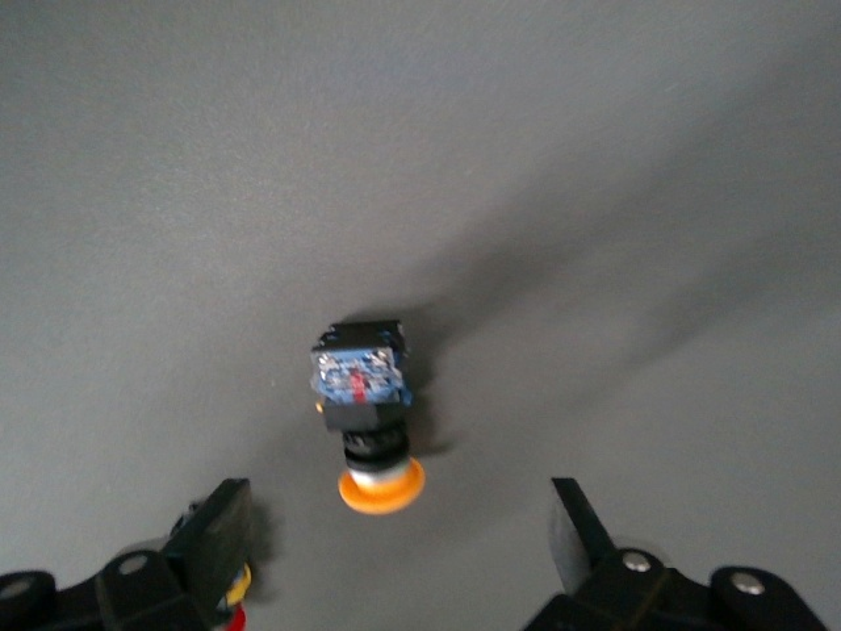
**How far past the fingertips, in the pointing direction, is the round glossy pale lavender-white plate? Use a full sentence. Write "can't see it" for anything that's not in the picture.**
can't see it

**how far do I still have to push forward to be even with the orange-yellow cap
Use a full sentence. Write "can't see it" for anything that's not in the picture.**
The axial distance from the jaws to the orange-yellow cap is 2 inches.

